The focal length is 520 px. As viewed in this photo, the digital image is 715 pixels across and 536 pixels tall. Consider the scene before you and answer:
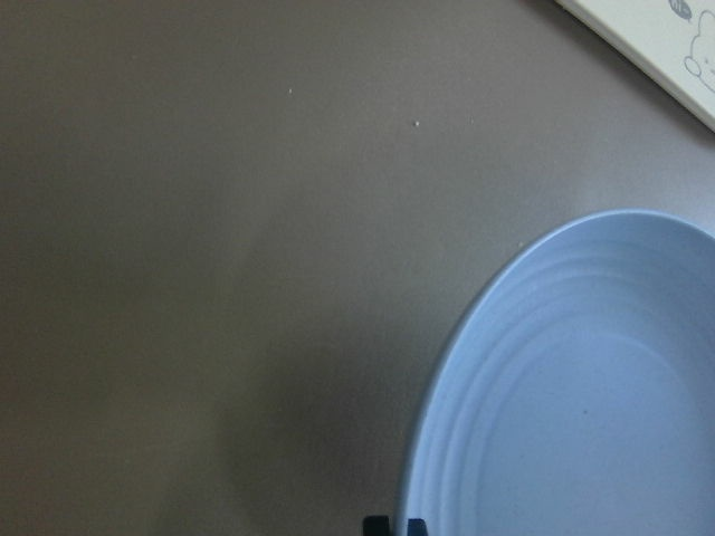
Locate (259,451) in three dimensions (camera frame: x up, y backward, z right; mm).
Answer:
(-72, -207, -39)

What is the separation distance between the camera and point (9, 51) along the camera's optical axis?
7.23 inches

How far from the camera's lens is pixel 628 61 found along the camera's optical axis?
0.34 metres

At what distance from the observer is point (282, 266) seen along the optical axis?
21.9 cm

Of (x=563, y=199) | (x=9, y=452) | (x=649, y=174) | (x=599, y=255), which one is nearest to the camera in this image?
(x=9, y=452)

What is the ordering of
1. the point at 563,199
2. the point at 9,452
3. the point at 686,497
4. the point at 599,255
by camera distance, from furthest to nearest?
the point at 563,199 > the point at 686,497 > the point at 599,255 > the point at 9,452

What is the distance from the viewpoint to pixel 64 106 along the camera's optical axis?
7.46 inches

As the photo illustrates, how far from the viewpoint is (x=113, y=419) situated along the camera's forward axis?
18.6cm

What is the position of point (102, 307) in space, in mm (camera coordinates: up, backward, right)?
(-13, -188, -93)

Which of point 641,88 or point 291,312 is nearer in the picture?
point 291,312

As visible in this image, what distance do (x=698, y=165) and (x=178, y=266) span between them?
0.35m

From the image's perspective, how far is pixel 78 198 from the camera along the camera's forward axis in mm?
188

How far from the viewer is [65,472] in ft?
0.58

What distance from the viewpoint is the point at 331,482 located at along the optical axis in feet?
0.72

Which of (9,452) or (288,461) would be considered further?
(288,461)

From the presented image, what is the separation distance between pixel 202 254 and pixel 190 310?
23 mm

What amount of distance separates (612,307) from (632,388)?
36 mm

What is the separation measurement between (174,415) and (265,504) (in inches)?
2.01

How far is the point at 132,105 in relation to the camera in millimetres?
200

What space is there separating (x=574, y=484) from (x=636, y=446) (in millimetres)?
35

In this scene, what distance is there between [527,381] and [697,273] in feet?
0.29

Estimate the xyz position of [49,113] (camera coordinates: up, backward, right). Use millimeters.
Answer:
(57, -187, -111)

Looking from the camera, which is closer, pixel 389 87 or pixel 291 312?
pixel 291 312
